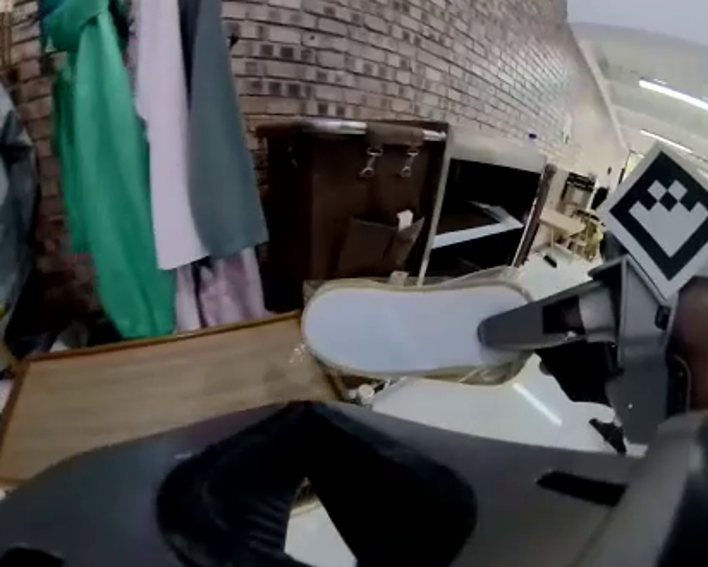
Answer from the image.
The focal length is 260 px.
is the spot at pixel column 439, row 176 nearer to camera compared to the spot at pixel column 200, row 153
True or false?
False
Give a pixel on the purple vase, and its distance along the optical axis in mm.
I can't find the purple vase in this picture.
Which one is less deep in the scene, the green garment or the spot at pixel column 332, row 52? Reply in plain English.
Weighing the green garment against the spot at pixel column 332, row 52 for camera distance, the nearer is the green garment.
